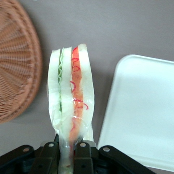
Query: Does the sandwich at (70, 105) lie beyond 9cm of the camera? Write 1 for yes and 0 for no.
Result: 1
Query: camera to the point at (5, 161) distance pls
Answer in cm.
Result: Approx. 9.2cm.
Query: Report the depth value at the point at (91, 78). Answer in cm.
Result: Approx. 15.1cm.
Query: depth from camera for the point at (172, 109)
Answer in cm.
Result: Approx. 32.7cm.
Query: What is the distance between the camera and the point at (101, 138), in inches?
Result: Approx. 13.9in.
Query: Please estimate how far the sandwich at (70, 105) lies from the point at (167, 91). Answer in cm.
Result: Approx. 26.6cm.
